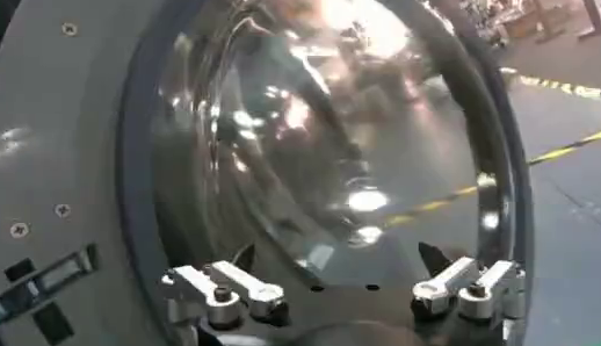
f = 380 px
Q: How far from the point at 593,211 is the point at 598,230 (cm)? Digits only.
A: 10.6
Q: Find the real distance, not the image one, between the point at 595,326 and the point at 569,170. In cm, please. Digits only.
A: 80.7
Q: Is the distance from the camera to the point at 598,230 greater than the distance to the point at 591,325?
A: Yes.
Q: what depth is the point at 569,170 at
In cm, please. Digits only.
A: 135.3
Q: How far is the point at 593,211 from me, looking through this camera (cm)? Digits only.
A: 105.5
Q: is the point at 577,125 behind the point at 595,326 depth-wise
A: Yes.
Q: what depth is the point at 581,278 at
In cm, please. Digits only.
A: 86.4
